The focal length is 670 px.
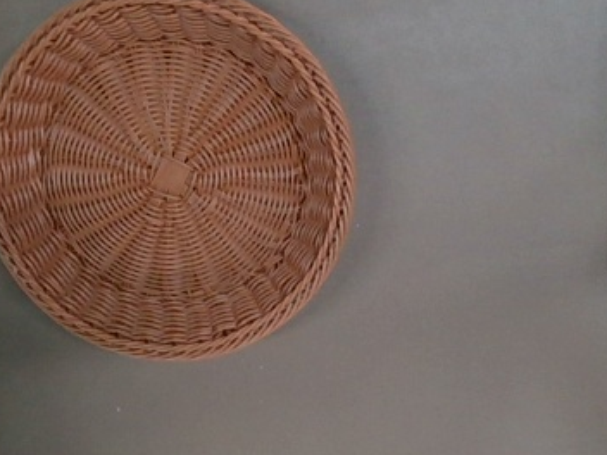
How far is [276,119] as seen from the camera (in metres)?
0.552

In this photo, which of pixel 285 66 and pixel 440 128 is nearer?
pixel 285 66

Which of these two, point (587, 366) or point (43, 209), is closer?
point (43, 209)

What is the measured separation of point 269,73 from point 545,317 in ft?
1.090

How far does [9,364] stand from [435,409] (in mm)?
400

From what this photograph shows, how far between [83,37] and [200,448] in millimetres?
381

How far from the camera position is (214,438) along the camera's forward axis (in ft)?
2.042

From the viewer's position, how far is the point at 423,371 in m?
0.623

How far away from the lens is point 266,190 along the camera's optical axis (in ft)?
1.846

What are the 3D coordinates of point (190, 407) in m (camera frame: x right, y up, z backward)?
(-0.106, -0.169, -0.614)

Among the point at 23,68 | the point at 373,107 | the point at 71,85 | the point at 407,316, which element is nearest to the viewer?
the point at 23,68

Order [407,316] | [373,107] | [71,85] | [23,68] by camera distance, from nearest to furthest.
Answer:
[23,68] → [71,85] → [373,107] → [407,316]

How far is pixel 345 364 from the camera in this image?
61.5 centimetres

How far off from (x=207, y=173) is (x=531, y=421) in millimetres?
386

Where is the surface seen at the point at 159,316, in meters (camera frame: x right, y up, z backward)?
(-0.124, -0.076, -0.563)

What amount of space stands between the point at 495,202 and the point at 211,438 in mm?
339

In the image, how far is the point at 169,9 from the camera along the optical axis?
497mm

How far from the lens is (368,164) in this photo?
579 mm

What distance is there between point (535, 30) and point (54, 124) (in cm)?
39.9

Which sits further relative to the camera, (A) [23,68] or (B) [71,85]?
(B) [71,85]

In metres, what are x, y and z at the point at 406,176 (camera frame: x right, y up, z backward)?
(0.087, 0.043, -0.584)

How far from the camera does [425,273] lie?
60.3cm

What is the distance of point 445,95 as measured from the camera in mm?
572
